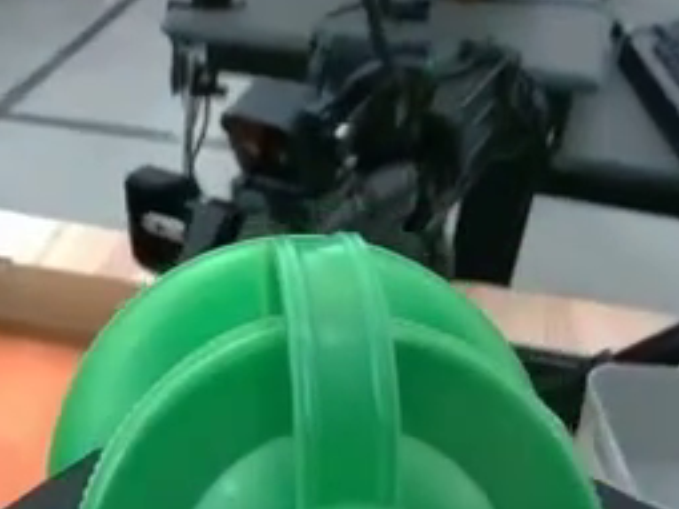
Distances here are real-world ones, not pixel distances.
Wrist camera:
Operator: Distance of point (246, 465) relative to point (512, 81)? Round it.
Robot: around 0.68 metres
Operator: Which of point (512, 81) and point (251, 387) is the camera farther from?
Robot: point (512, 81)
Operator: Depth of point (648, 187) minus depth of point (392, 345)? Round it.
Robot: around 0.83 metres
Operator: Give the depth of point (246, 465) relative to the camera. Round it.
Robot: around 0.07 metres
Operator: If you stretched a string from point (366, 310) straight to point (648, 187), how long would it be? Round it.
Robot: around 0.88 metres
Operator: Roughly how far is point (392, 345) from point (645, 259) in the actual scene? Round it.
Robot: around 2.53 metres
Operator: Are the camera and point (645, 259) more than 5 metres apart?
Robot: no
Operator: How far away does point (366, 310) sit from the point where this was shot? Round it.
Robot: around 0.07 metres
